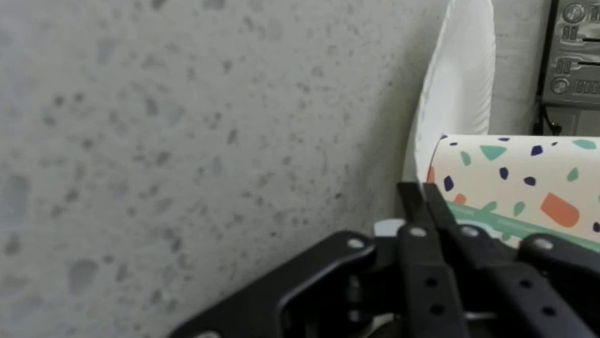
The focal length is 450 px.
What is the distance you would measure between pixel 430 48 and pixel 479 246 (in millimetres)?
119

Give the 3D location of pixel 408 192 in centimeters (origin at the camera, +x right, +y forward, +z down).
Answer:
(3.7, 14.8, 0.8)

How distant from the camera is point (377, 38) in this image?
0.15m

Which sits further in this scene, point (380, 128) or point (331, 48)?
point (380, 128)

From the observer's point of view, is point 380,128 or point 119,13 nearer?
point 119,13

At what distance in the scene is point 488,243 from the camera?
116 millimetres

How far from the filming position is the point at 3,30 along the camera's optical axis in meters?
0.05

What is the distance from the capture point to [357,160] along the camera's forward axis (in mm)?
154

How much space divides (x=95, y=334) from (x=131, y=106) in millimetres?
37

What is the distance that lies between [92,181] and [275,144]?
4.7 centimetres

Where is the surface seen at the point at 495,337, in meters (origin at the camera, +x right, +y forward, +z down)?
(0.038, 0.087, 0.033)

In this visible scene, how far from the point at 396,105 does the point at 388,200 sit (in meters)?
0.04

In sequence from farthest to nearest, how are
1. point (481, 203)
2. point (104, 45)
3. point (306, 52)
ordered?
point (481, 203) → point (306, 52) → point (104, 45)

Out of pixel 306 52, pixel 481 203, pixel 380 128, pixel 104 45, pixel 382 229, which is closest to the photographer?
pixel 104 45

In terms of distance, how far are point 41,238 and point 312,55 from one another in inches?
2.96

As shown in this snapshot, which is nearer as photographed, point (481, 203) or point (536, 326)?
point (536, 326)

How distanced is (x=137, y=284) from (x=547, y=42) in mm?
997

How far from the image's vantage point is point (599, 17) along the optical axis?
81.2cm

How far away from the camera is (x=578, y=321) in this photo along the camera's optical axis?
0.08 m

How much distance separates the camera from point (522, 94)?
0.66 meters

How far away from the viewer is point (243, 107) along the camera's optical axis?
0.10 m

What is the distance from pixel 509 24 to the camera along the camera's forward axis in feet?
1.37

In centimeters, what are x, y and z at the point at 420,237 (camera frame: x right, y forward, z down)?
(3.3, 12.0, 1.8)
